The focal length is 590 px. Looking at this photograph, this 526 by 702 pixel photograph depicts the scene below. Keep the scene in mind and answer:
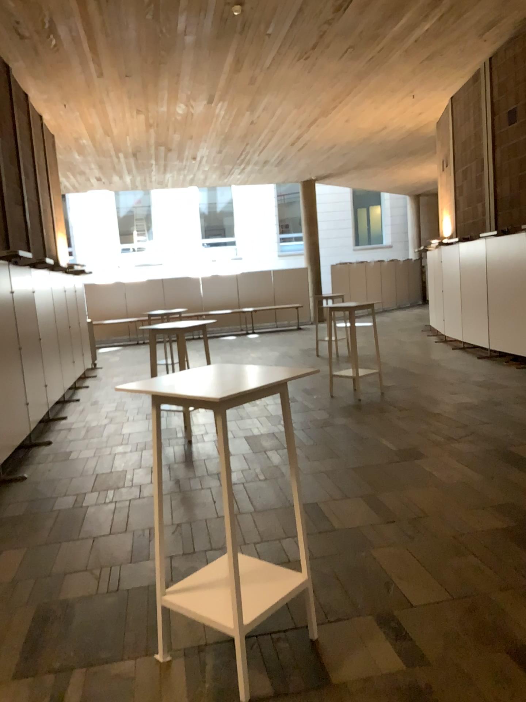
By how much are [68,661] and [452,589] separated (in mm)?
1779

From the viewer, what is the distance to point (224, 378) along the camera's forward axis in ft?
7.36

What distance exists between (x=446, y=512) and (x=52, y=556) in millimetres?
2431

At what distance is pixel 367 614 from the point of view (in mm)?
2674

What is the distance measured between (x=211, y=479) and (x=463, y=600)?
237 centimetres

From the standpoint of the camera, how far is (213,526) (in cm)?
377

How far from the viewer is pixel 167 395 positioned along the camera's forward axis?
7.00 ft

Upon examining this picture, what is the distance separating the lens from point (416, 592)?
2826 millimetres

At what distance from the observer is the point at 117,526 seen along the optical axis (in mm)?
3875

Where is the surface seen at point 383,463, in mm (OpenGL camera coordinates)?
(959, -946, -4629)

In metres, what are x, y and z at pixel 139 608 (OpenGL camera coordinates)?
(-0.60, -1.30, -2.88)

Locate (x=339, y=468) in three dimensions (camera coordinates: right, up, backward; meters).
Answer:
(0.61, -0.98, -4.59)

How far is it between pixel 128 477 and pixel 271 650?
2.57 m

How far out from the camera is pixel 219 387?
2.16 metres

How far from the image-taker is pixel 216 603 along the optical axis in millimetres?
2334

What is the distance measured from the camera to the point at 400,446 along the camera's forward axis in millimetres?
4949
